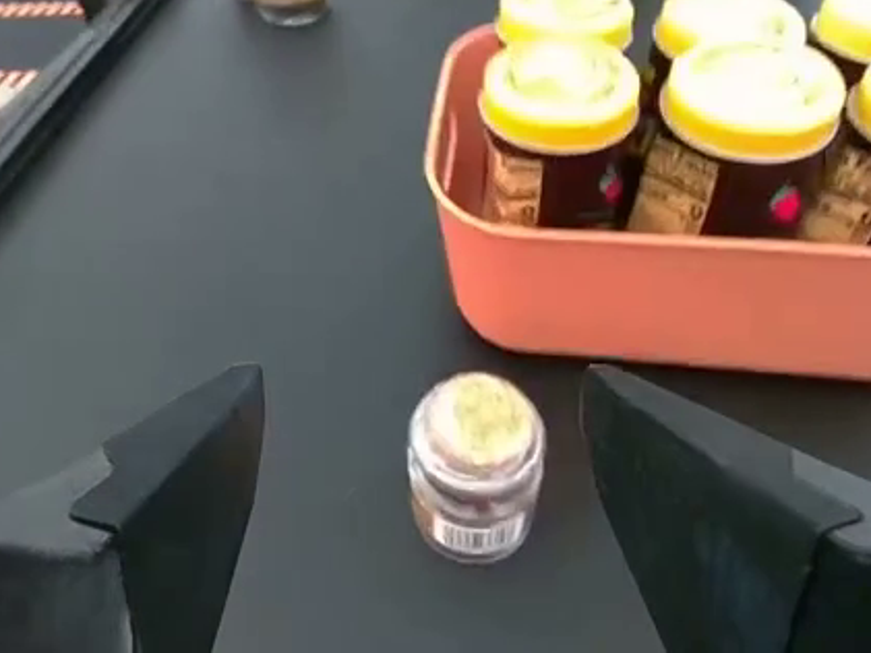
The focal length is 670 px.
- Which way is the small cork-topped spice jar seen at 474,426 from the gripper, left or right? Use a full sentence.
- To grasp the small cork-topped spice jar seen at 474,426, the jaws have to slide right.
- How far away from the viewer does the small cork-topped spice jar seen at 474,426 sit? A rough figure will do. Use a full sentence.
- From where the picture was taken, the small cork-topped spice jar seen at 474,426 is about 8 inches away.
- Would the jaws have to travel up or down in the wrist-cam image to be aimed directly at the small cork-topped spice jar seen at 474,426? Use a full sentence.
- In the camera picture, the vertical way to aim at the small cork-topped spice jar seen at 474,426 is down.
